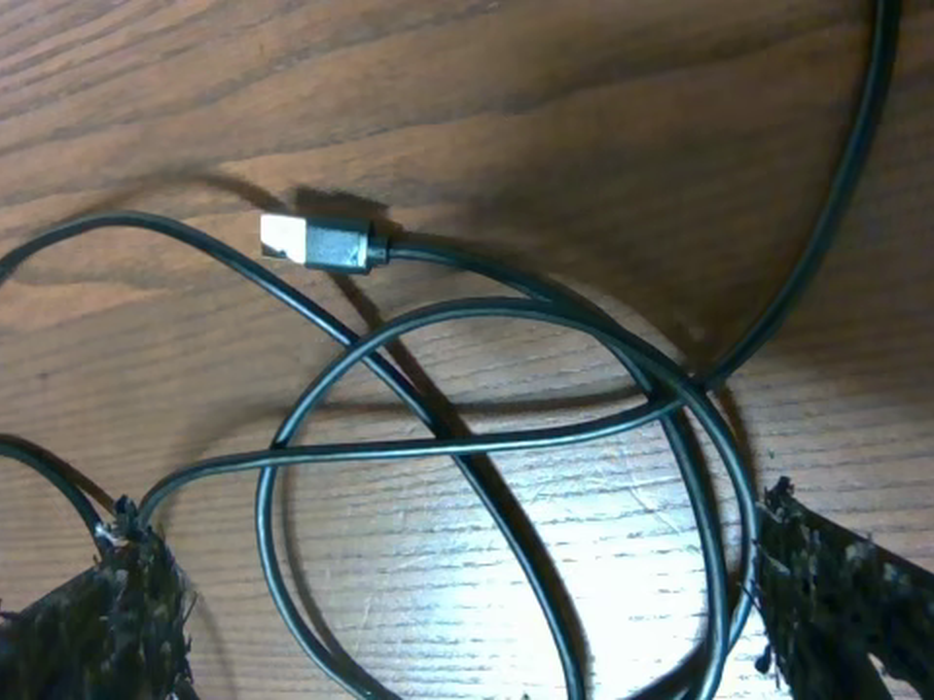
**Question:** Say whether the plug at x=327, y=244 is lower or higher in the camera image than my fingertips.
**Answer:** higher

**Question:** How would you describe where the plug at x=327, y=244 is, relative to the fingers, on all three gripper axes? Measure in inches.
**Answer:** 1.3 inches left, 1.1 inches up and 3.5 inches forward

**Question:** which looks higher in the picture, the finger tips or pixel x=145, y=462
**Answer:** pixel x=145, y=462

